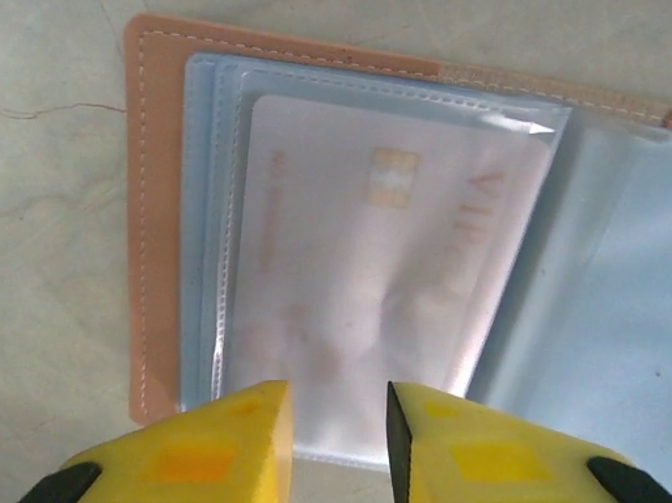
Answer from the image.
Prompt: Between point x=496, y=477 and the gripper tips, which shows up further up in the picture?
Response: The gripper tips are further up in the picture.

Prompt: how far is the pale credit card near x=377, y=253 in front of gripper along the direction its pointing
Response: Still 3.4 centimetres.

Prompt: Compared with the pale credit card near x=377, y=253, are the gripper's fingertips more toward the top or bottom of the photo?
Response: The gripper's fingertips are nearer the bottom of the photo than the pale credit card near x=377, y=253.

